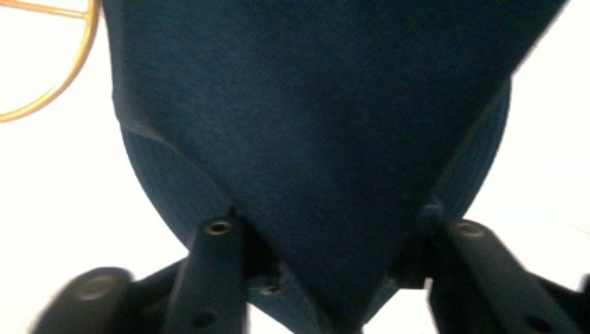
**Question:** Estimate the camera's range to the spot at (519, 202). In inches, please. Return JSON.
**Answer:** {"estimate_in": 8.0}

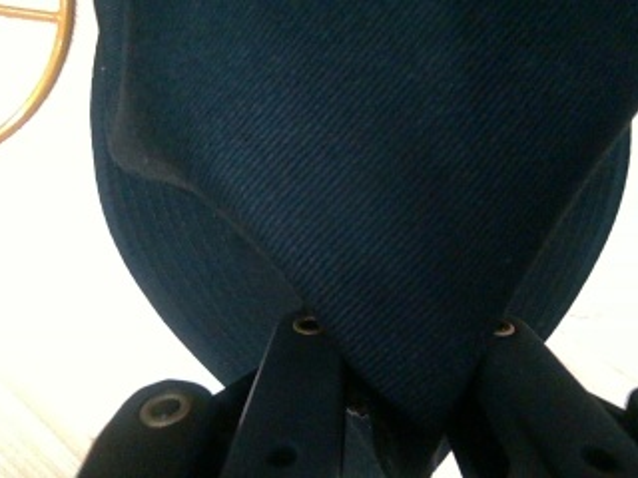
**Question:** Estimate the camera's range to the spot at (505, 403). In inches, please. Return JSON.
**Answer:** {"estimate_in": 2.4}

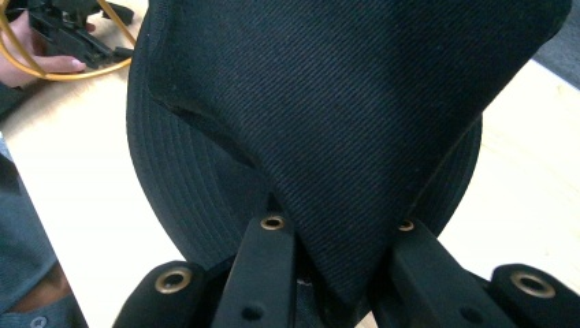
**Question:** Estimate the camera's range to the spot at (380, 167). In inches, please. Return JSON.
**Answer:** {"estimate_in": 2.7}

